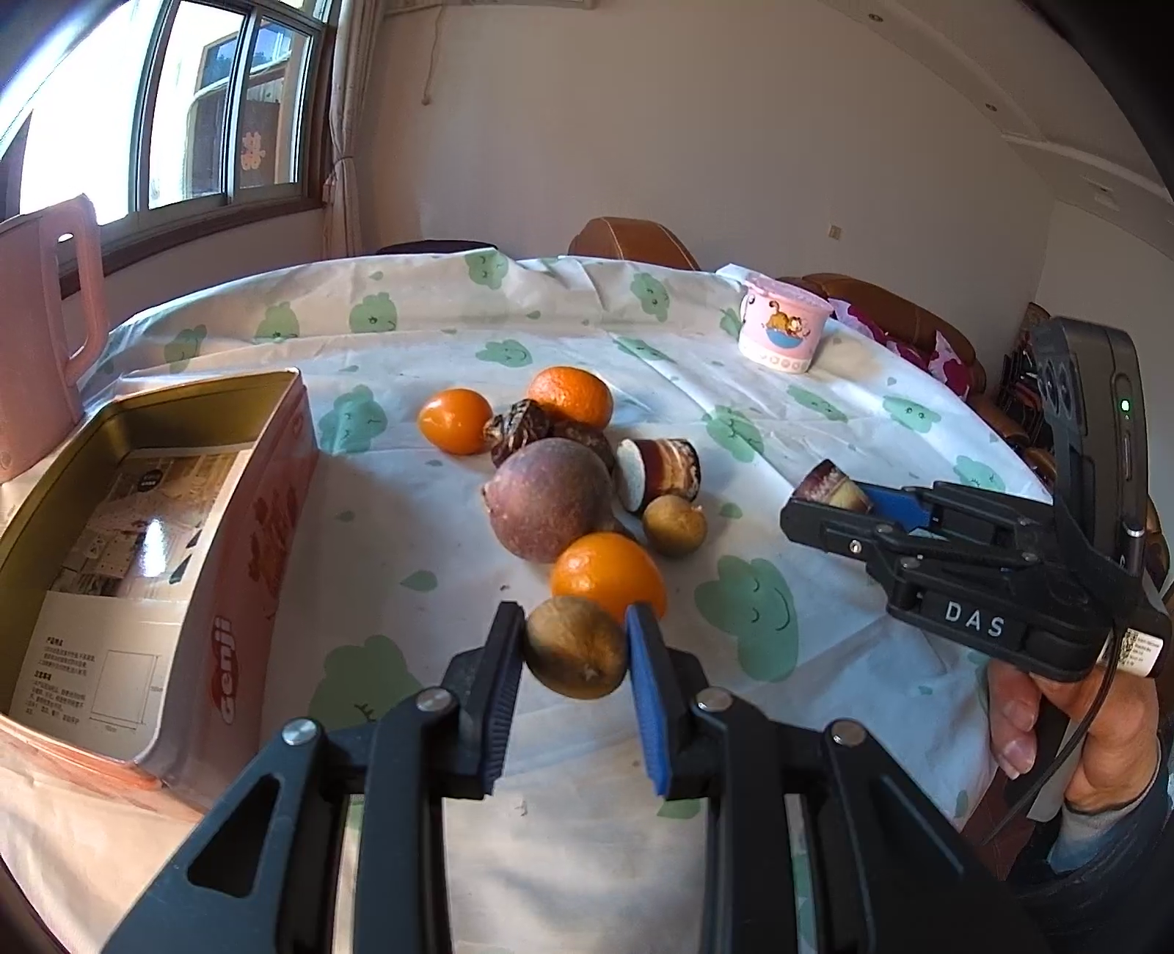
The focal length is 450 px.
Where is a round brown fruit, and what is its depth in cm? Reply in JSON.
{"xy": [577, 650], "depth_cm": 10.3}
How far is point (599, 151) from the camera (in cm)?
187.0
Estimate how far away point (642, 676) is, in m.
0.092
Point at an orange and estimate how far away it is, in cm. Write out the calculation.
Position in the image: (605, 568)
Edges: (562, 553), (666, 599)
Apparent size = √((666 − 562)² + (599 − 553)²) = 114 px
Actual size ≈ 3.7 cm
Distance from the camera = focal length × actual size ÷ apparent size = 450 × 3.7 ÷ 114 = 14.6 cm
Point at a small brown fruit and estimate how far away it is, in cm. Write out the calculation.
Position in the image: (674, 525)
Edges: (665, 495), (685, 555)
Apparent size = √((685 − 665)² + (555 − 495)²) = 63 px
Actual size ≈ 2.6 cm
Distance from the camera = focal length × actual size ÷ apparent size = 450 × 2.6 ÷ 63 = 18.6 cm
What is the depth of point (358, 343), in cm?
32.5
